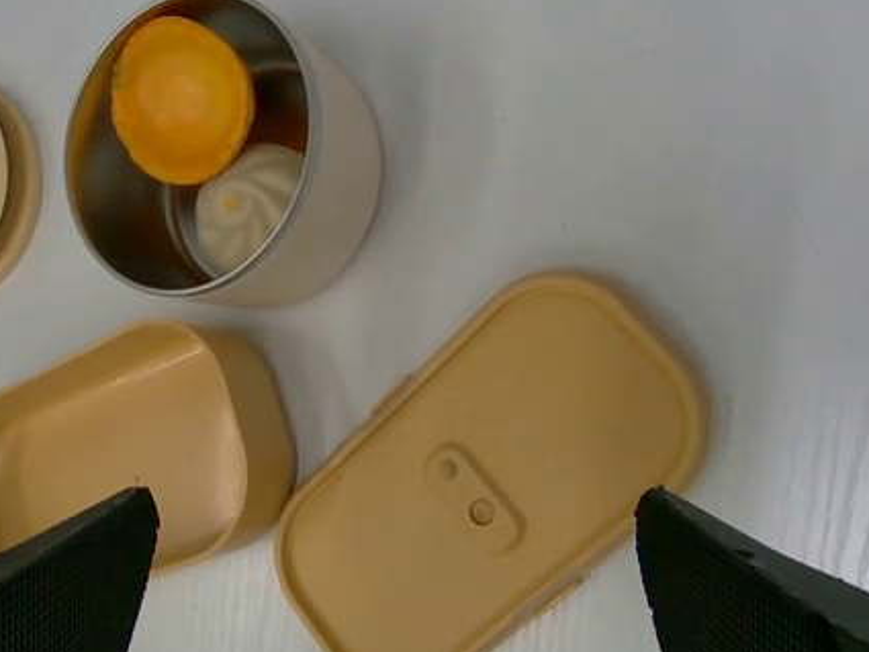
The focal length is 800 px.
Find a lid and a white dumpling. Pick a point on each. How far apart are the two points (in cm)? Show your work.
Lid: pixel (499, 473), depth ≈ 30.6 cm
White dumpling: pixel (244, 201), depth ≈ 31.1 cm
Difference across the image ≈ 14.4 cm
Depth difference = 31.1 − 30.6 = 0.5 cm
Distance = √(difference across the image² + depth difference²) = √(14.4² + 0.5²) = 14.4 cm
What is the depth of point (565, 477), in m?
0.295
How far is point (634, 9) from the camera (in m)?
0.294
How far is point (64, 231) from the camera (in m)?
0.403
